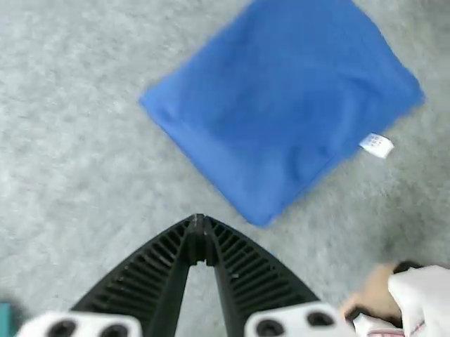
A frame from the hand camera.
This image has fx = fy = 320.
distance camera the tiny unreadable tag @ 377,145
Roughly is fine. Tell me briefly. Somewhere near 26 centimetres.
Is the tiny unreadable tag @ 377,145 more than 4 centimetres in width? No.
